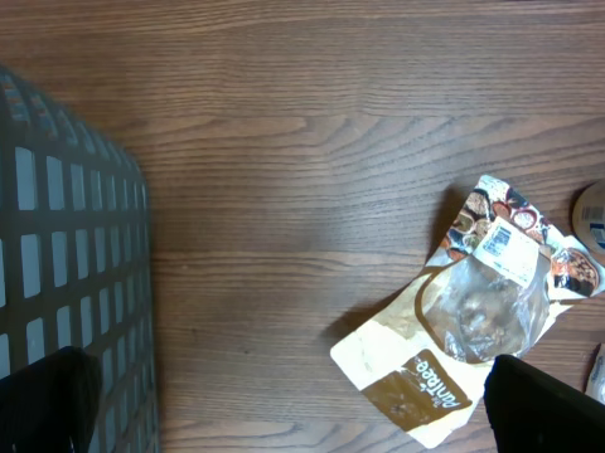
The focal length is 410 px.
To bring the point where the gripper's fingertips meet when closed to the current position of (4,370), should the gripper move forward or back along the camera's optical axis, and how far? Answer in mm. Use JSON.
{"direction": "forward", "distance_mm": 43}

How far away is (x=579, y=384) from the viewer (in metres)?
0.379

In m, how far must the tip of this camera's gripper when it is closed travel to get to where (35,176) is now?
0.140

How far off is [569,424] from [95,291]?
0.222m

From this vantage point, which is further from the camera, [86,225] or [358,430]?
[358,430]

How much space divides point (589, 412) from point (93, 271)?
0.738 feet

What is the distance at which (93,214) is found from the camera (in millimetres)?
228

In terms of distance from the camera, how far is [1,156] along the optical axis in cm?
14.2

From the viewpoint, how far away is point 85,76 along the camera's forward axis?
0.372 m

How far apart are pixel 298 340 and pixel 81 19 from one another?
36.0 cm

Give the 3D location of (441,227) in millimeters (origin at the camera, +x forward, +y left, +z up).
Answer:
(375, -126, -1)

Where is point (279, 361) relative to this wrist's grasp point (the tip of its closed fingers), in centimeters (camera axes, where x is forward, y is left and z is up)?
(28.7, 1.8, -9.3)

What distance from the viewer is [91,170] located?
0.755ft

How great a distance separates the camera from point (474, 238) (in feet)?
1.085

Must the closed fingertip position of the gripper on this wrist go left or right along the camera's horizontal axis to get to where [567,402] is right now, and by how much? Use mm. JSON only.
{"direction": "right", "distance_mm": 50}

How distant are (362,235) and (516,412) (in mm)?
292

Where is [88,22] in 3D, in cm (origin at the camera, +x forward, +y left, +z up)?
(37.0, 19.8, 19.0)

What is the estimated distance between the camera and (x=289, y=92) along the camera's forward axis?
0.371 m

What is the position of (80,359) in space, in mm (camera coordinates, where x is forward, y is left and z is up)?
(89, 50, -30)

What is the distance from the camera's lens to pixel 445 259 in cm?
35.6

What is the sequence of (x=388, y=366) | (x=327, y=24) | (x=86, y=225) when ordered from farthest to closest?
(x=327, y=24), (x=388, y=366), (x=86, y=225)

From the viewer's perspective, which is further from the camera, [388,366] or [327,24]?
[327,24]

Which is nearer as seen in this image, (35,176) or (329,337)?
(35,176)

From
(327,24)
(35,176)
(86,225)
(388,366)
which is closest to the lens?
(35,176)

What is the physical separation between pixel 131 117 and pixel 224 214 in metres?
0.125

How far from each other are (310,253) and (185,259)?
0.116m

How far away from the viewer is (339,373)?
381 millimetres
